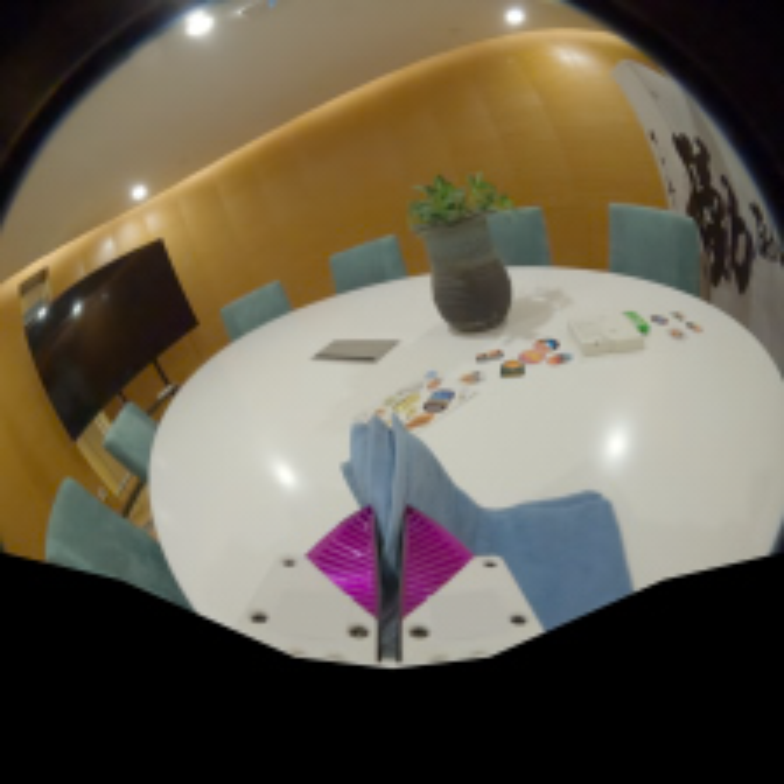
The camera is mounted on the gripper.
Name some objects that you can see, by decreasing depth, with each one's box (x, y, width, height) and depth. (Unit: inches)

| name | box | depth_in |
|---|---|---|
| teal chair | [220, 280, 70, 60] | 75.3 |
| teal chair | [329, 234, 77, 60] | 69.7 |
| teal chair | [486, 206, 64, 60] | 51.5 |
| gray notebook | [315, 340, 84, 20] | 37.7 |
| dark gray vase | [416, 214, 95, 118] | 25.4 |
| green potted plant | [410, 172, 104, 160] | 25.4 |

